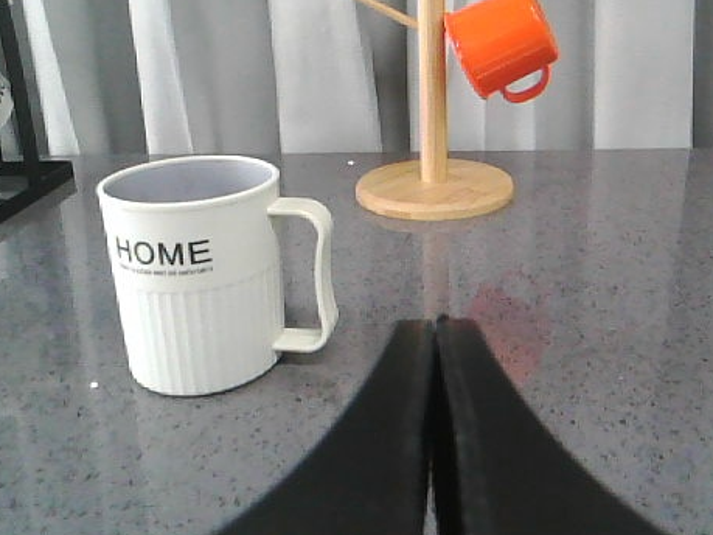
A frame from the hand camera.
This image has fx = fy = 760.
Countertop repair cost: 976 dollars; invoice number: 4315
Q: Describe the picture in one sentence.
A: A white mug with the word HOME on it stands on a speckled counter, with an orange mug hanging from a wooden stand behind it and a dark gripper in the foreground.
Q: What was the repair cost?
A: 976 dollars
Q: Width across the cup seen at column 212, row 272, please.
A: 100 millimeters
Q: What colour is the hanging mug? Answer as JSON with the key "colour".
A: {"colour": "orange"}
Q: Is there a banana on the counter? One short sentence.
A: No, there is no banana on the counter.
